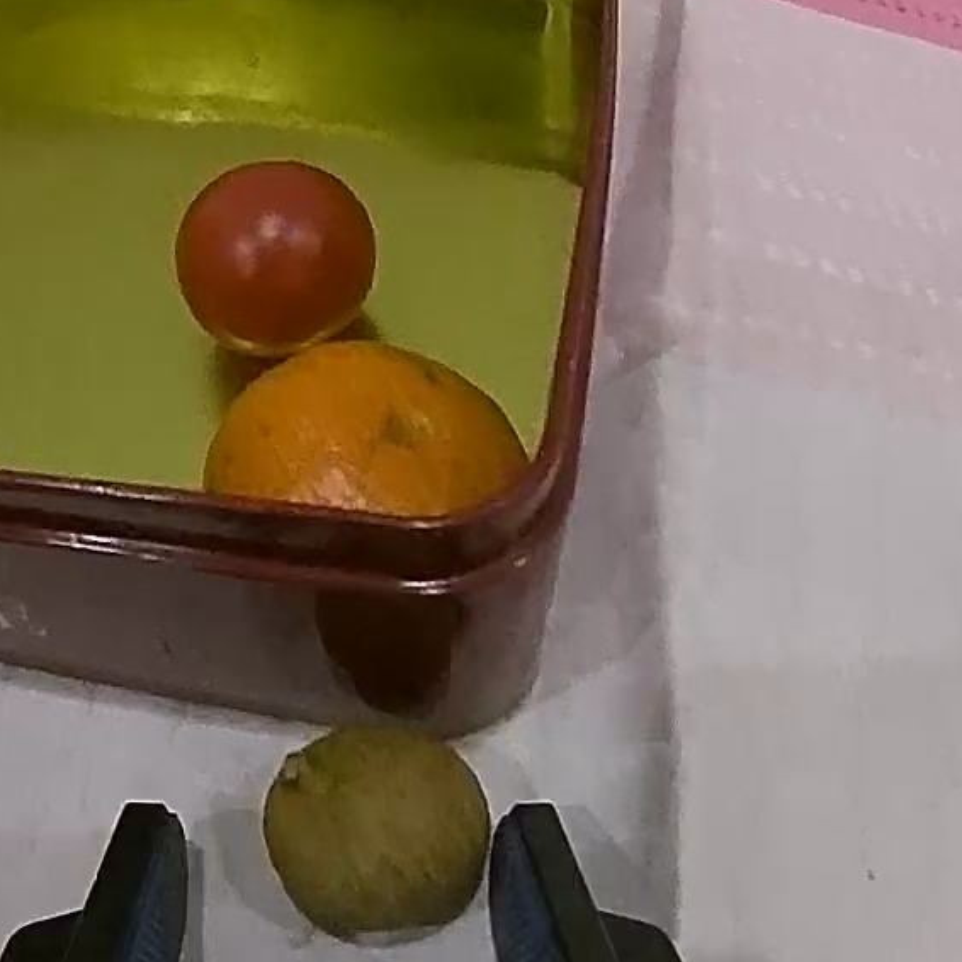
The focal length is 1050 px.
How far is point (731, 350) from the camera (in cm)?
16.2
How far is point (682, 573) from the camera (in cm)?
14.4
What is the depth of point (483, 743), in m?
0.136
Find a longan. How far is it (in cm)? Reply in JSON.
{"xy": [378, 833], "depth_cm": 11.0}
